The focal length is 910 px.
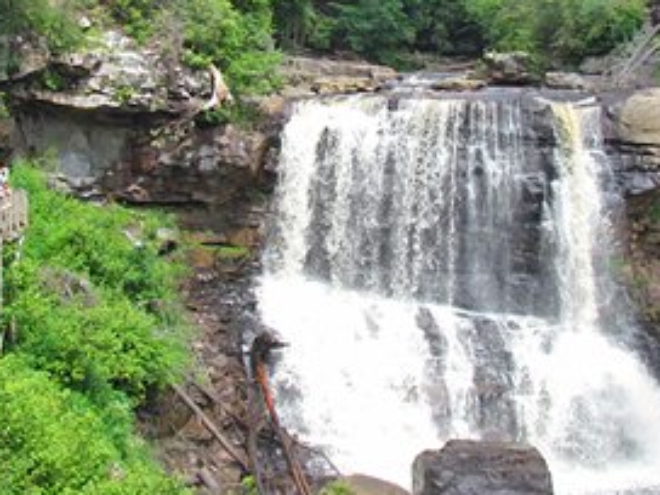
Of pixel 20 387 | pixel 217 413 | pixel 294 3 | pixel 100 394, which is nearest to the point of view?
pixel 20 387

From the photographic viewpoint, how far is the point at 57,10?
86.6 ft

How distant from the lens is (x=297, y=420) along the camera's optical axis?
21.3 m

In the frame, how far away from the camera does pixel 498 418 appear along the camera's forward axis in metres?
21.8

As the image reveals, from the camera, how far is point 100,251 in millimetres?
22321

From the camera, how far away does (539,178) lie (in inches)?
998

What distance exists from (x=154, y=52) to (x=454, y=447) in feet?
49.7

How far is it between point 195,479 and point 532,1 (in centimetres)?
2655

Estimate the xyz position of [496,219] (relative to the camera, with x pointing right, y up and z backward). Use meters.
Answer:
(4.56, 0.82, -25.29)

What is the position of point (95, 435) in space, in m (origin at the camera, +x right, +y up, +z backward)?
(-3.67, -2.90, -14.54)

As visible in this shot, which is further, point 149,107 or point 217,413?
point 149,107

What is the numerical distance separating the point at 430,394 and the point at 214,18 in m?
13.4

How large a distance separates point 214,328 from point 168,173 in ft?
19.1

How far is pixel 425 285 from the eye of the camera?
25.2 metres

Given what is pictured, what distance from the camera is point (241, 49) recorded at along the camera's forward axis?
28.9m

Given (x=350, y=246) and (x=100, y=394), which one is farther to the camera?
(x=350, y=246)

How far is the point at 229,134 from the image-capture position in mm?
26799

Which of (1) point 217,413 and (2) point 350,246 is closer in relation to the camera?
(1) point 217,413

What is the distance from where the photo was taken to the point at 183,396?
775 inches

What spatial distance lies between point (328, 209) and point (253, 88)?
16.2ft

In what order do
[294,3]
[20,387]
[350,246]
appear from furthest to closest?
[294,3] → [350,246] → [20,387]

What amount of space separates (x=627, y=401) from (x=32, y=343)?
45.6 ft

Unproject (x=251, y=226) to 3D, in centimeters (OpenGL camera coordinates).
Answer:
(-235, 66, -2709)
